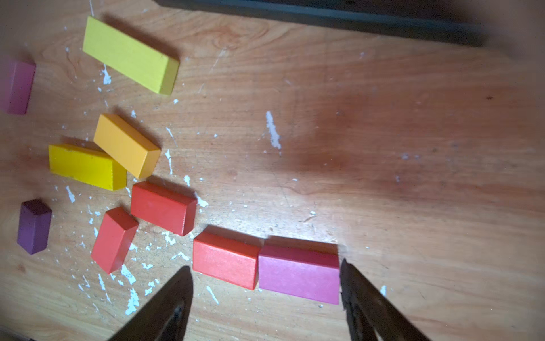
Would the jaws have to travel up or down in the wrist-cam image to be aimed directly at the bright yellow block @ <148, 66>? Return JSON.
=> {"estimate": "up"}
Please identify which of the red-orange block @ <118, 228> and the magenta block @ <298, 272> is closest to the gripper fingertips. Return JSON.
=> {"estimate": "magenta block"}
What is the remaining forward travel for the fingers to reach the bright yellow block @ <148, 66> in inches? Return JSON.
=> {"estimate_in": 4.3}
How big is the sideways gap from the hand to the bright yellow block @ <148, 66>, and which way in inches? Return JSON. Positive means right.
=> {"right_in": -3.8}
